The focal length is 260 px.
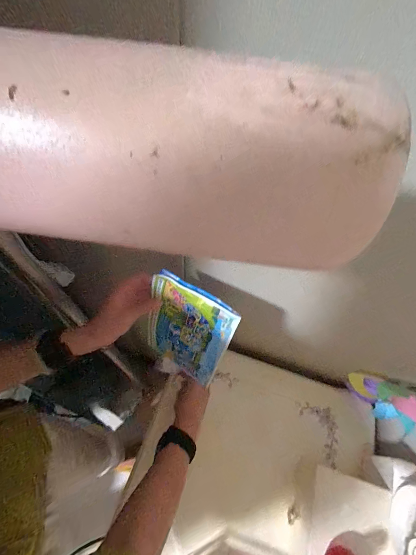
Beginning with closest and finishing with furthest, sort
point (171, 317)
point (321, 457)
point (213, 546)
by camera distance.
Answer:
point (171, 317)
point (213, 546)
point (321, 457)

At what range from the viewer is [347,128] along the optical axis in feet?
0.23

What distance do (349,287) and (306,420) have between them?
1.091 feet

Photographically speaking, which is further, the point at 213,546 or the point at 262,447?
the point at 262,447

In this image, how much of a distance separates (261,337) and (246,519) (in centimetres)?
33.7

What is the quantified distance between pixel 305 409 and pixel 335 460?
0.10 metres

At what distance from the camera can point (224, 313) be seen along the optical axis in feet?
1.18

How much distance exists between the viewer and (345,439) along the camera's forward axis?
578mm

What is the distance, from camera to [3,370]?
348mm

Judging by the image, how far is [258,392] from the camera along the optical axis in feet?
2.03

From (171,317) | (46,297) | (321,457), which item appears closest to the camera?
(46,297)

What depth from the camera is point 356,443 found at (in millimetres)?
587

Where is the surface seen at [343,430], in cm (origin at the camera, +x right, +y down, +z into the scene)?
(29.8, 33.6, 58.2)

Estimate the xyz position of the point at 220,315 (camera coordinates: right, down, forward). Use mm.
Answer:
(17, 52, 364)

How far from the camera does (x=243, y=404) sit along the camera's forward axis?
61.2 centimetres

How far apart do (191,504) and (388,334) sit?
1.615 ft

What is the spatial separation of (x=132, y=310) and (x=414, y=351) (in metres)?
0.48

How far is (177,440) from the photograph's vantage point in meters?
0.43

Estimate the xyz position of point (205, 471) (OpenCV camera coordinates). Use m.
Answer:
(-0.006, 0.404, 0.550)

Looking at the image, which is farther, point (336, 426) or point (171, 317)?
point (336, 426)

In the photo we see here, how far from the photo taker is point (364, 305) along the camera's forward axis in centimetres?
45.1

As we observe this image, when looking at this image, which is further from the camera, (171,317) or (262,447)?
(262,447)
